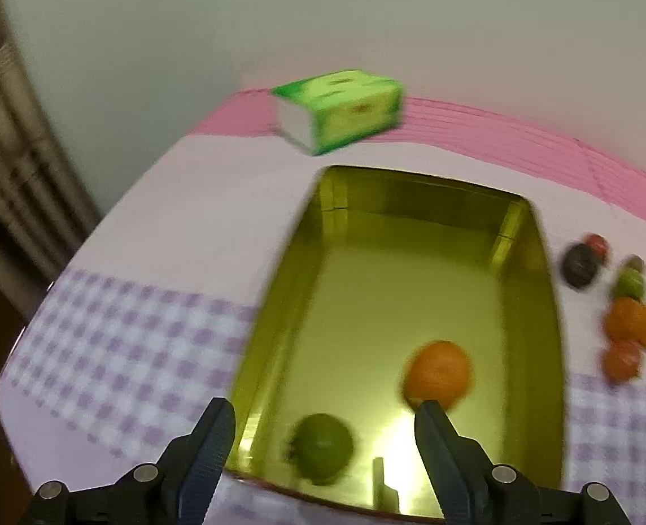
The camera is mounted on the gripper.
what's the gap in depth from the green fruit near 321,447 to the toffee tin near 544,326
Use a full sentence.
Answer:
Relative to the green fruit near 321,447, the toffee tin near 544,326 is further back by 37 millimetres.
Tell me: the spot at pixel 112,47 or the orange fruit near 437,374, which is nearer the camera? Use a full sentence.
Answer:
When the spot at pixel 112,47 and the orange fruit near 437,374 are compared by distance to the camera, the closer is the orange fruit near 437,374.
Kindly provide the distance between the spot at pixel 112,47 and the green fruit near 321,447. Use a full sentence.
Answer:
The estimated distance from the green fruit near 321,447 to the spot at pixel 112,47 is 781 millimetres.
